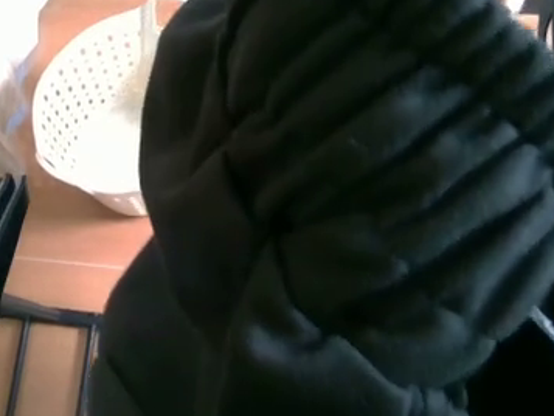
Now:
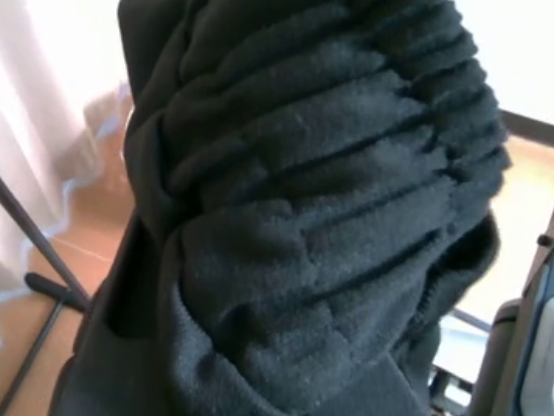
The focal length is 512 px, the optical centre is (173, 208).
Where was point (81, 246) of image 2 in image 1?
[29, 255]
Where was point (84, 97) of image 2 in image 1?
out of view
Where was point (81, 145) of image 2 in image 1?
out of view
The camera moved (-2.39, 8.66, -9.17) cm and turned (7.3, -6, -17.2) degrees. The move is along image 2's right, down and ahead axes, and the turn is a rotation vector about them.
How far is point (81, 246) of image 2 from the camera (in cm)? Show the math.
In image 1: (29, 255)
Lens distortion: small
Corrected for the turn = (29, 255) rotated by (-7.3, 6, 17.2) degrees = (66, 282)
Shift in y = 282 - 246 = 36 px
Pixels from centre = 282 - 208 = 74 px
Depth = (focal length * move down - pixels from centre * move ahead) / shift = (512 * 8.66 - 74 * (-9.17)) / 36 = (4433.92 - (-678.58)) / 36 = 5112.5 / 36 = 142.0 cm
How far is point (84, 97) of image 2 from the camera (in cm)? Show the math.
In image 1: out of view, so can't triangulate
Estimated depth: about 133.0 cm
